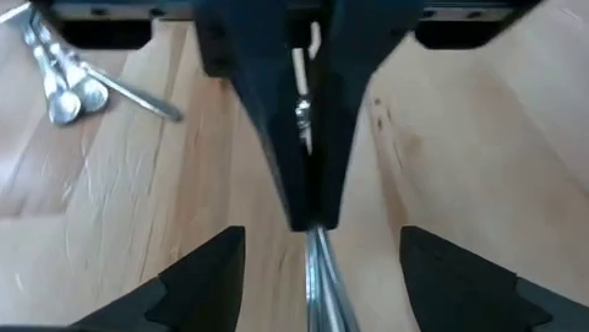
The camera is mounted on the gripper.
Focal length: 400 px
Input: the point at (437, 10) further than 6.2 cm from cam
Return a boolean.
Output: true
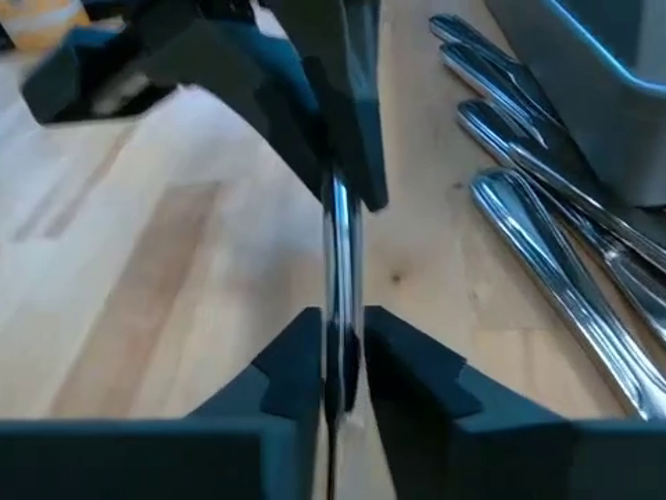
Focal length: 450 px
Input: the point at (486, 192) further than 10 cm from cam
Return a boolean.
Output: true
